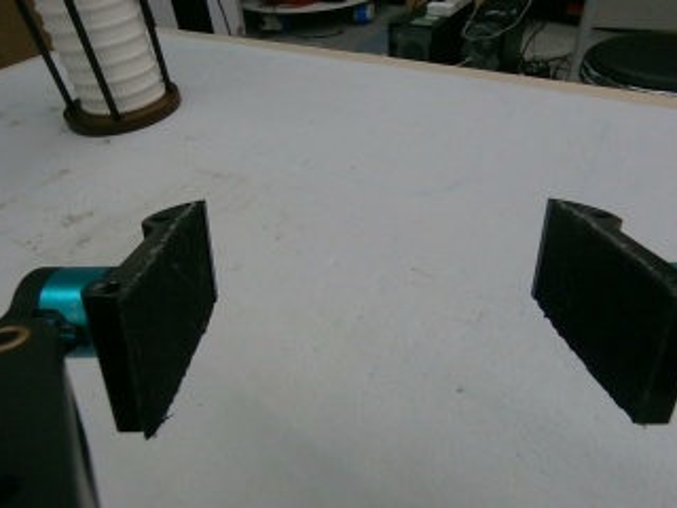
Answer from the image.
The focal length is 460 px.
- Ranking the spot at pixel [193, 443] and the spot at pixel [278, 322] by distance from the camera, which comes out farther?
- The spot at pixel [278, 322].
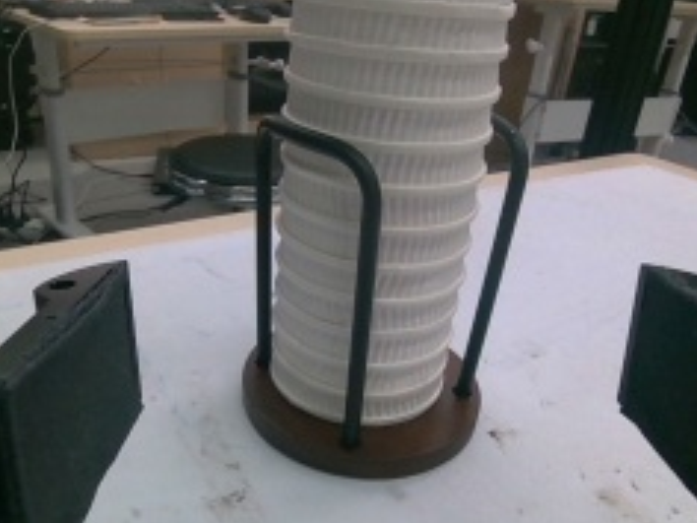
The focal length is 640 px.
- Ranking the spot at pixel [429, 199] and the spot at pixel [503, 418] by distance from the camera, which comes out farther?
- The spot at pixel [503, 418].
